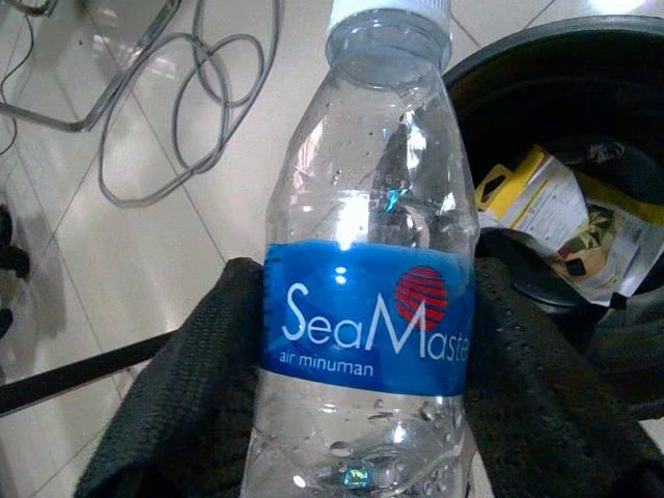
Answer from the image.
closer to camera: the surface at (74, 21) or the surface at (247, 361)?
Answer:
surface at (247, 361)
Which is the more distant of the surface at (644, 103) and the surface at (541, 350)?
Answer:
surface at (644, 103)
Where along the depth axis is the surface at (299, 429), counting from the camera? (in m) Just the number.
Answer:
0.073
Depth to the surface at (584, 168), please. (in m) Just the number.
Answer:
0.404
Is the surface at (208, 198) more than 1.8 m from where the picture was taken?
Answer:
No.
